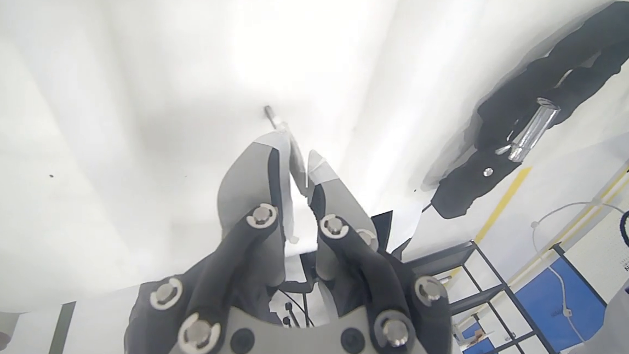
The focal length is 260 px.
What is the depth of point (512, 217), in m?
2.220
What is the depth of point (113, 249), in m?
0.211
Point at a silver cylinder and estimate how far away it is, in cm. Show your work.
Pixel: (522, 144)
Endpoints: (514, 161), (550, 101)
Span in pixels = sqrt((550 - 514)^2 + (161 - 101)^2) = 70 px
Real span ≈ 5.1 cm
Depth = focal length * real span / span in pixels = 260 * 5.1 / 70 = 18.9 cm
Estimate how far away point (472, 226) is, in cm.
219.9
